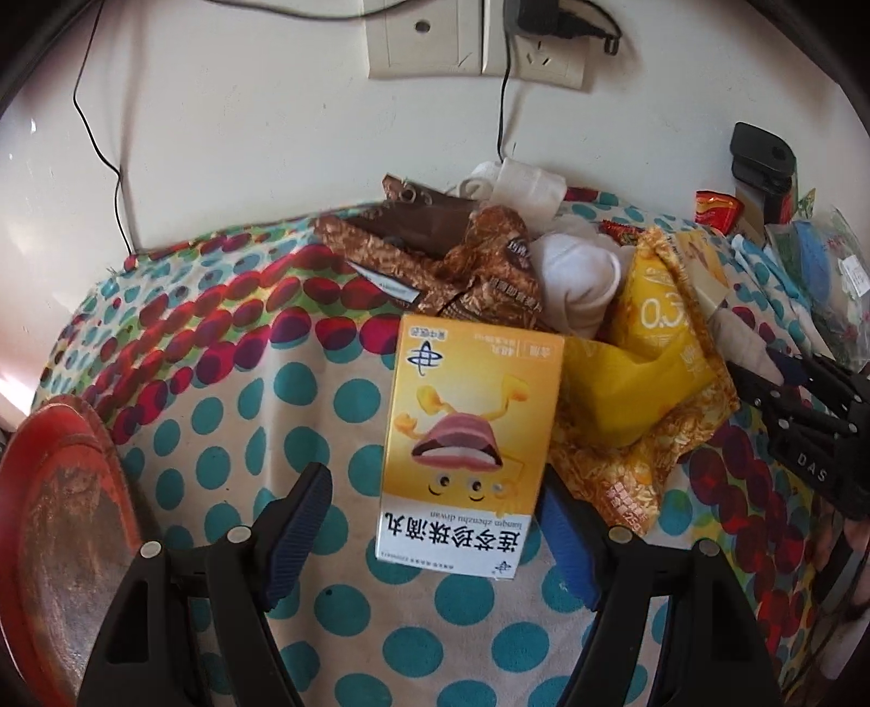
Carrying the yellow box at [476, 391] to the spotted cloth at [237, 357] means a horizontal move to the left in the frame.
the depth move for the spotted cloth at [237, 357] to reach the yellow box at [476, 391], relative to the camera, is closer
